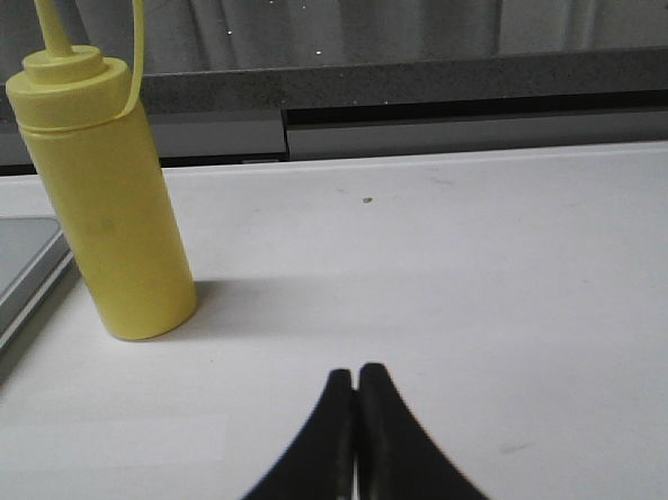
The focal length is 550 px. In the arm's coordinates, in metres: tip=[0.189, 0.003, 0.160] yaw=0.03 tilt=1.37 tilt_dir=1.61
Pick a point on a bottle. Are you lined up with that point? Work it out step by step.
Bottle: pixel (86, 132)
Where the gripper would land, going straight down: below the image
Gap right in the image: about -0.138 m
Gap up in the image: about 0.184 m
Image right, in the arm's axes = (cos(yaw), sin(yaw)) = (cos(0.03), sin(0.03)) = (1.000, 0.030)
Image up, in the arm's axes = (-sin(yaw), cos(yaw)) = (-0.030, 1.000)
Move = gap right * image right + gap up * image up = -0.138 * (1.000, 0.030) + 0.184 * (-0.030, 1.000) = (-0.144, 0.180) m
New position = tip + move = (0.189, 0.003) + (-0.144, 0.180) = (0.045, 0.183) m
Length of the move = sqrt((-0.144)^2 + 0.180^2) = 0.231 m
Lined up (within 0.02 m)? 0.231 >= 0.02, so no
